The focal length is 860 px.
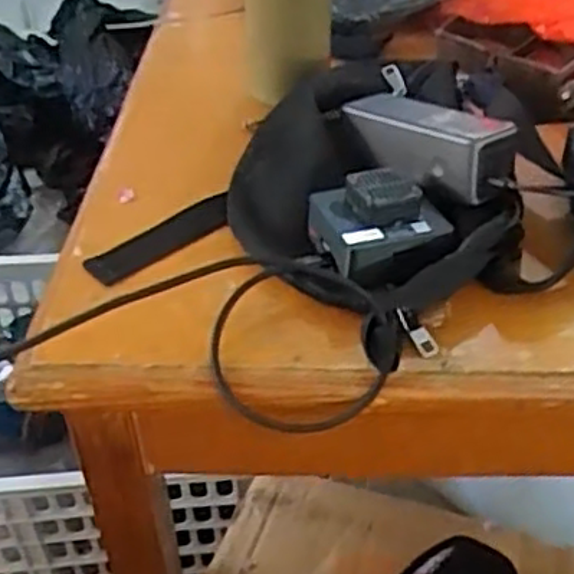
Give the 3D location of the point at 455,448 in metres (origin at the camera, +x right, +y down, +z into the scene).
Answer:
(0.110, 0.105, 0.552)

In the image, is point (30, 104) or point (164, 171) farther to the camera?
point (30, 104)

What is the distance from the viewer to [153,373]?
0.519m

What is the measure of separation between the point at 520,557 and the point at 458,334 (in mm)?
285

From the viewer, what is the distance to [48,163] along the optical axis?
1588 mm

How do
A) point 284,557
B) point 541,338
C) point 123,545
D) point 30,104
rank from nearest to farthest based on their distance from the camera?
point 541,338 → point 123,545 → point 284,557 → point 30,104

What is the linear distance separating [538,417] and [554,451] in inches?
2.08

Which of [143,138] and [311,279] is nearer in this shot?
[311,279]

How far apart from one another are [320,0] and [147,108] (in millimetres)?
202

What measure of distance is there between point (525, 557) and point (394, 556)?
0.111 m

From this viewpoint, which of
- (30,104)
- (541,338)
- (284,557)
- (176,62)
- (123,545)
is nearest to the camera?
(541,338)

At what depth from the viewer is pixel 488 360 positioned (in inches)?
20.06

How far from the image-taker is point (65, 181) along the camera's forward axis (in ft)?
5.184

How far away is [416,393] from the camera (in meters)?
0.506

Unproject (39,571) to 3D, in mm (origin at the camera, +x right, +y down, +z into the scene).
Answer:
(-263, 306, 954)

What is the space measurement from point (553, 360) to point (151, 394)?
241 mm

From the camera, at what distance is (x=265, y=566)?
2.421ft

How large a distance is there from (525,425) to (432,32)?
1.405 ft

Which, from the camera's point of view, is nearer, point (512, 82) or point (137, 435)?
point (137, 435)

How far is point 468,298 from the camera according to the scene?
54.0 centimetres

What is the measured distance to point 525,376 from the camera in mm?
502

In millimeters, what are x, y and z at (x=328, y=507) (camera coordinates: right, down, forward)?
(38, 197, 771)

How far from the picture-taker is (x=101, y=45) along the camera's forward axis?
1713mm
